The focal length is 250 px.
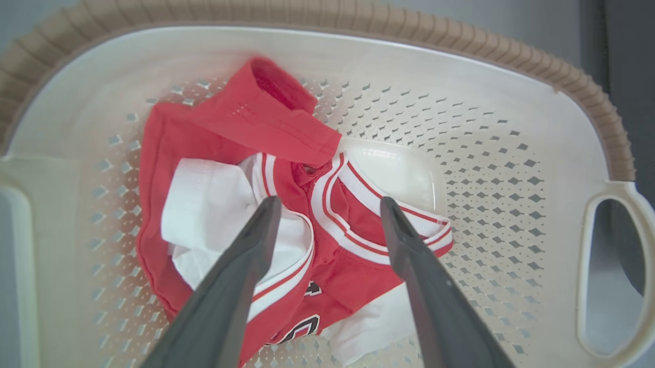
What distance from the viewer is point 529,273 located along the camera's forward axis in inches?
7.04

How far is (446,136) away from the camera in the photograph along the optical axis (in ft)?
0.730

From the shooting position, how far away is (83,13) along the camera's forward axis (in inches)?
3.32

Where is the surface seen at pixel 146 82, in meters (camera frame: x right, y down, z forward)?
(-0.096, -0.059, 0.126)

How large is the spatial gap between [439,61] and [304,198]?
0.405 ft

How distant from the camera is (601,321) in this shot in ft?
1.228

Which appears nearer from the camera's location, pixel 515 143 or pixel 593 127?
pixel 593 127

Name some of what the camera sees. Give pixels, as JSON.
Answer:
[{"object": "striped collar", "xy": [358, 205]}, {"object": "white panel", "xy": [210, 205]}]

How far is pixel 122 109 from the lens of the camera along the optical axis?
0.410ft

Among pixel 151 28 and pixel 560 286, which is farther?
pixel 560 286

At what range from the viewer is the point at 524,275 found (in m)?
0.182

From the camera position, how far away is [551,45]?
1.018 feet

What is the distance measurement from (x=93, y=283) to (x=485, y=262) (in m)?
0.267

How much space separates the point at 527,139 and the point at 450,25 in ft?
0.346

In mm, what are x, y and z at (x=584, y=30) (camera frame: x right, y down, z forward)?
(348, -224, 311)

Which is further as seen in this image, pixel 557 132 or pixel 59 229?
pixel 557 132

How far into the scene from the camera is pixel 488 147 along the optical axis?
0.200 metres

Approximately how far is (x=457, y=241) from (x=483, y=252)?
0.088 feet
